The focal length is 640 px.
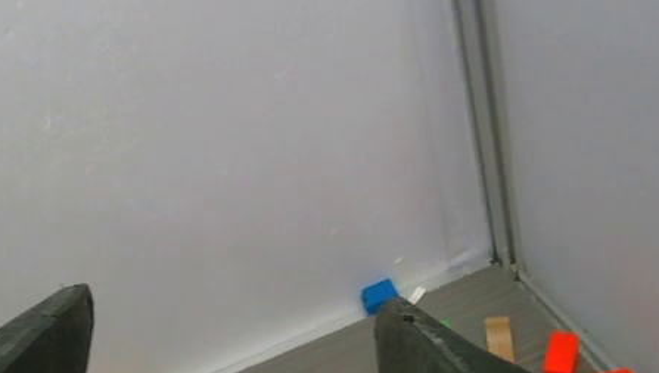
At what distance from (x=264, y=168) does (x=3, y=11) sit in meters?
0.301

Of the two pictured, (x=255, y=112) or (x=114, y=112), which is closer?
(x=114, y=112)

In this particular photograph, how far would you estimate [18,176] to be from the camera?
61.1cm

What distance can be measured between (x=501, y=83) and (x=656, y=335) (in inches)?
11.17

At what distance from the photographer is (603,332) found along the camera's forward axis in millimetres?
691

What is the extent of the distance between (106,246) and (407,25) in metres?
0.396

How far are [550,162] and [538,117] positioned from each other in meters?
0.048

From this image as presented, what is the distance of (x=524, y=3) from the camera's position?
60.2 centimetres

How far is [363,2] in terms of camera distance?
0.653 meters

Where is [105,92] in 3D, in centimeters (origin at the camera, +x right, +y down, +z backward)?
(-21.9, -9.2, -60.5)

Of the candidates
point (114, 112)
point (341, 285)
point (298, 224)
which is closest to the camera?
point (114, 112)

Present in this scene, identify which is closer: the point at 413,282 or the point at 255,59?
the point at 255,59

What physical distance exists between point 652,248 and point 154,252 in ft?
1.588

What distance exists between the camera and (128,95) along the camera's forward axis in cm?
61.4

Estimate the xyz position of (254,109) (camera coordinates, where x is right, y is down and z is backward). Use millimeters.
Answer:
(-80, -79, -666)

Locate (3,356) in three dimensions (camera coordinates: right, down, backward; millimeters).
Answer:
(-51, 27, -93)

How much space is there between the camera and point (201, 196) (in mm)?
689

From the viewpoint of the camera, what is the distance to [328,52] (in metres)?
0.664

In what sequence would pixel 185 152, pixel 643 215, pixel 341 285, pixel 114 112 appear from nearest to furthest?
pixel 643 215
pixel 114 112
pixel 185 152
pixel 341 285

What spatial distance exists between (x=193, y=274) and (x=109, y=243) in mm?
107

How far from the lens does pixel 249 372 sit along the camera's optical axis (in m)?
0.776

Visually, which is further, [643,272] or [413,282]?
[413,282]

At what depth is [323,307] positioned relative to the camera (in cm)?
81.9
